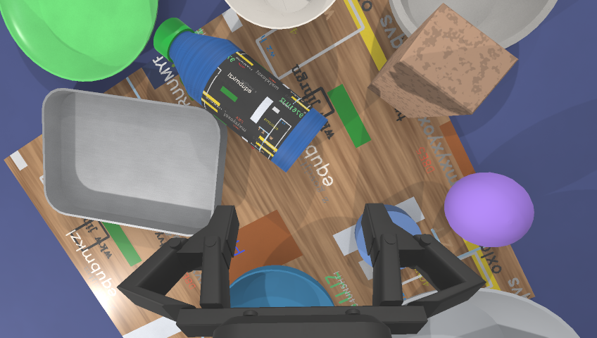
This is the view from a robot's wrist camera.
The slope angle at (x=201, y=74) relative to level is 9°.
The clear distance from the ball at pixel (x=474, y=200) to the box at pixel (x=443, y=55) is 6 cm.
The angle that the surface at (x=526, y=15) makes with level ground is 76°.
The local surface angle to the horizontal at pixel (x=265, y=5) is 59°.
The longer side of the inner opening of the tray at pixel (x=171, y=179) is 16 cm.
